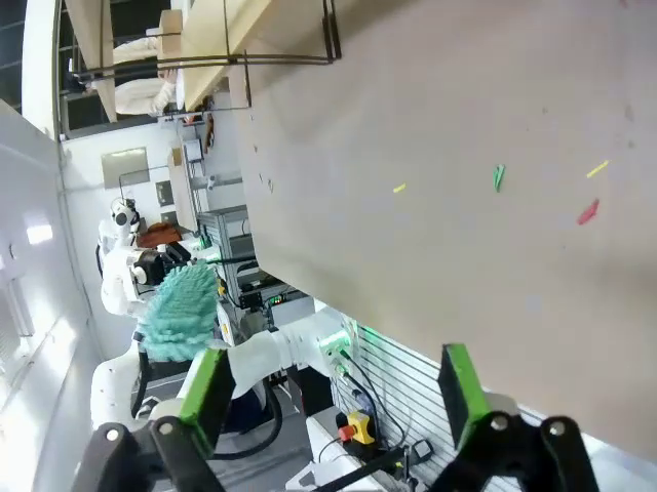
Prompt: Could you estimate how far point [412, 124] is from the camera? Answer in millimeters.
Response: 401 millimeters

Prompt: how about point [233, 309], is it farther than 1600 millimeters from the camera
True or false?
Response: True

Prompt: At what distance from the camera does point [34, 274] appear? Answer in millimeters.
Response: 3141 millimeters

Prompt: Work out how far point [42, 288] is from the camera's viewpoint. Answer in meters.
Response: 3.289 meters

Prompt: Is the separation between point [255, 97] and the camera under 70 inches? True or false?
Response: True

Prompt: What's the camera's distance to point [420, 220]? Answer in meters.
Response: 0.431 meters

